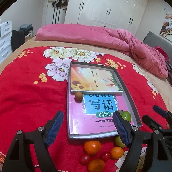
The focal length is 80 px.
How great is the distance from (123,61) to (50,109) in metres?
0.530

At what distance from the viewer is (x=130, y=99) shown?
273 millimetres

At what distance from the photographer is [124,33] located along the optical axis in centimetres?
74.6

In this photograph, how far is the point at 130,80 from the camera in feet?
1.246

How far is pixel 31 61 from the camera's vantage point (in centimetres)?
32.1

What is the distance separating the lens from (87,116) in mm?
218

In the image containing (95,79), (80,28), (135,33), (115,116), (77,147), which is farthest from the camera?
(135,33)

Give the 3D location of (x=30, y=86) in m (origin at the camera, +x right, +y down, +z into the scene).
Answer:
(-0.188, 0.000, 0.228)

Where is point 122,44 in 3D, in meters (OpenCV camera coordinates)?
(0.346, -0.407, 0.665)

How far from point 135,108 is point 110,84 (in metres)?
0.135

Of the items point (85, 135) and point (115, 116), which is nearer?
point (115, 116)

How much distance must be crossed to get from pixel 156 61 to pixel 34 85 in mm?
875

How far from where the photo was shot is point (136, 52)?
0.578m

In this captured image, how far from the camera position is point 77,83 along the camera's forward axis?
282mm

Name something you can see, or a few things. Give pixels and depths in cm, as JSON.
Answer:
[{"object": "green lime", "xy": [126, 116], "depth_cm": 20.0}, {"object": "shallow grey tray", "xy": [130, 98], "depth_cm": 27.3}, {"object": "rolled pink quilt", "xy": [90, 34], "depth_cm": 62.3}, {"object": "small brown fruit", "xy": [78, 97], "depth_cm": 23.7}]

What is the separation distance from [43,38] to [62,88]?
0.590 meters

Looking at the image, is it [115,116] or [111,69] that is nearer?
[115,116]

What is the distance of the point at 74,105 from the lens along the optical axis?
0.233 m
